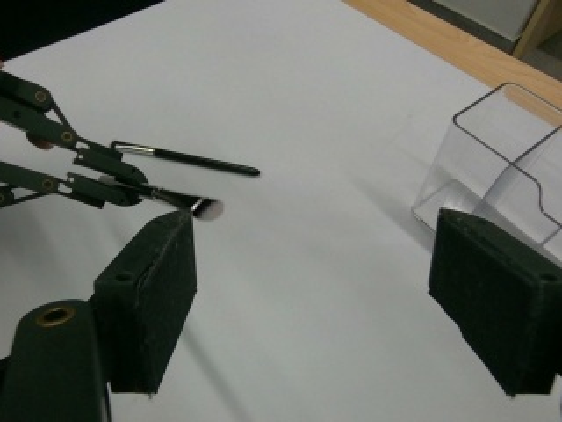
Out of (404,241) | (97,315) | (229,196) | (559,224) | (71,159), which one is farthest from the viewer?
(71,159)

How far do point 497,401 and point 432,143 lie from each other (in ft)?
0.71

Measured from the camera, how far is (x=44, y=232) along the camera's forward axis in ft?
1.01

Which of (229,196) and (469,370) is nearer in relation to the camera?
(469,370)

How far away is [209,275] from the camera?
0.29 m

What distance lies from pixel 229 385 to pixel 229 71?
1.052 feet

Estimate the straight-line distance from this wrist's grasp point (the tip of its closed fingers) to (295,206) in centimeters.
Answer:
20.8

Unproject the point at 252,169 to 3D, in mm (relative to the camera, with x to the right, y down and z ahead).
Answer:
(-25, -36, 336)

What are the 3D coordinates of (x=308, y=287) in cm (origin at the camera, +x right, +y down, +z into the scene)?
(2.0, 5.6, 28.0)

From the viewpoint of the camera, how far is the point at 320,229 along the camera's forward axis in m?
0.31

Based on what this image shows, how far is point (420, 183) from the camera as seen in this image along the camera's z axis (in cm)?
33.0

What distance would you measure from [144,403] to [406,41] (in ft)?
1.46

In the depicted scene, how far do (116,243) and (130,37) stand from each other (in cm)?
28.8

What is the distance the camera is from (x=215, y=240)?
0.30 meters

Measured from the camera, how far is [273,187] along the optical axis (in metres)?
0.33

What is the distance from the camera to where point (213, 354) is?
255 mm

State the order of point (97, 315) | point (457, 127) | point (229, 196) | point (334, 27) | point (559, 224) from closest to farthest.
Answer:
point (97, 315) < point (559, 224) < point (457, 127) < point (229, 196) < point (334, 27)

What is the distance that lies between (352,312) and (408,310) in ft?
0.13

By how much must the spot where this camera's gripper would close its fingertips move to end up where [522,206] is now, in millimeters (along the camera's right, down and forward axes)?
(132, -9, 108)

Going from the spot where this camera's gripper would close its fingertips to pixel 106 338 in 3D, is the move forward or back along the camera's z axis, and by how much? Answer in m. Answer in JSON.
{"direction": "back", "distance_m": 0.044}

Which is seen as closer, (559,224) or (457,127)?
(559,224)

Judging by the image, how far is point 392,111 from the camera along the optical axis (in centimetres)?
38.0

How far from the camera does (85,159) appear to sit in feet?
0.66

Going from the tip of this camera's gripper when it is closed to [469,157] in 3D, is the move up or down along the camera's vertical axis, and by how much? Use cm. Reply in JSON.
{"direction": "up", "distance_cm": 4.0}

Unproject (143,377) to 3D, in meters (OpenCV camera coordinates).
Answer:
(-0.026, 0.031, 0.071)

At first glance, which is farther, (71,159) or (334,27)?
(334,27)

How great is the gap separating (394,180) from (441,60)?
0.602ft
